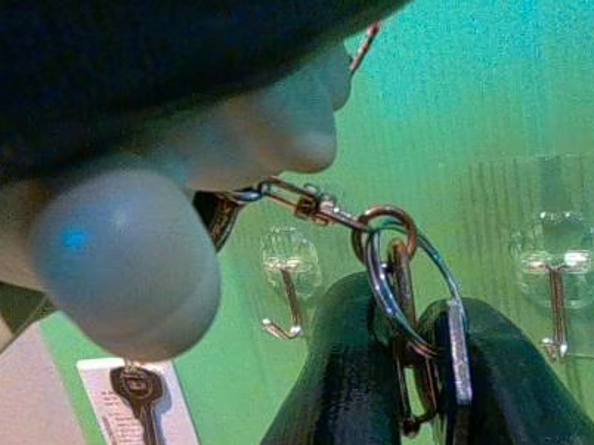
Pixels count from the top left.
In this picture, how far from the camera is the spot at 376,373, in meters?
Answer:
The depth is 0.067 m.
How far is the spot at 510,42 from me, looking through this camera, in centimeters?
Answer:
13.9 cm, roughly.
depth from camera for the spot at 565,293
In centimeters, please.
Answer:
The camera is 14.9 cm from the spot at 565,293.
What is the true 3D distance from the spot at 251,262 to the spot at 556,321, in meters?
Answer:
~0.104 m
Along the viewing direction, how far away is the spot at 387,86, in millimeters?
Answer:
161 mm.
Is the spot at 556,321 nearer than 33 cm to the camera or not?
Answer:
Yes
